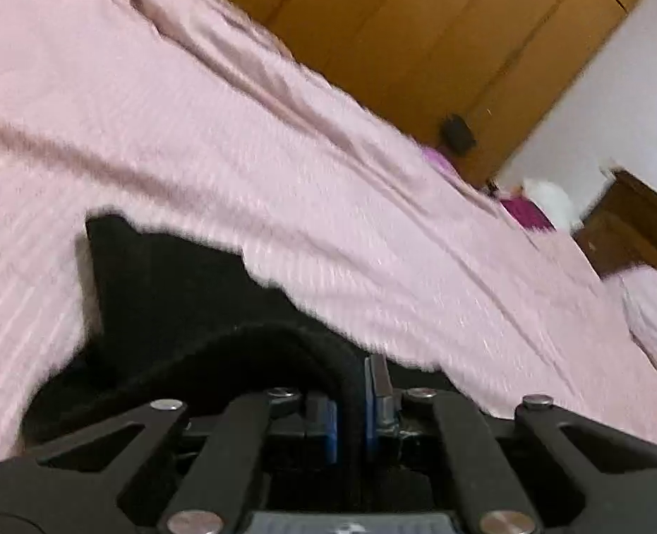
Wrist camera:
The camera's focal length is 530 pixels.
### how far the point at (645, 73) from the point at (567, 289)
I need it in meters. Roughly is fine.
1.88 meters

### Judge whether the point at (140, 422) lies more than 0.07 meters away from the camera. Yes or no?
yes

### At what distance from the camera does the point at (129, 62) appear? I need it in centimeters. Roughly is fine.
69 centimeters

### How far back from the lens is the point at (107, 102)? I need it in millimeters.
560 millimeters

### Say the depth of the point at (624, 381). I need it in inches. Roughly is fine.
43 inches

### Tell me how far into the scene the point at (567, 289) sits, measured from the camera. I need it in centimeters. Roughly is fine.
141 centimeters

